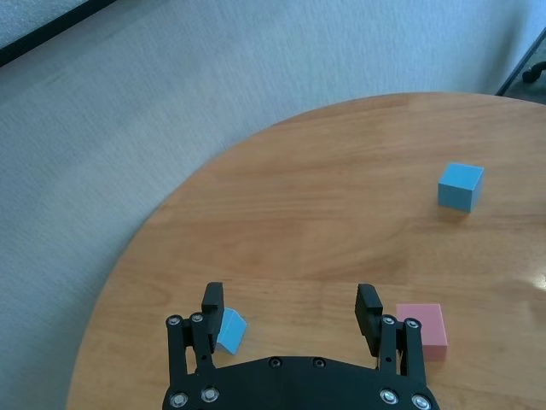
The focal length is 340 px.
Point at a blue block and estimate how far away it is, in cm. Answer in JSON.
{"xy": [461, 181], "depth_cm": 30.2}
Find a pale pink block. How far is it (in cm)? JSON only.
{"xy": [427, 313], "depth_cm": 23.7}
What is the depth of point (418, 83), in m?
0.925
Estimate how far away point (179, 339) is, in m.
0.136
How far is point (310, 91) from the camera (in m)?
0.642
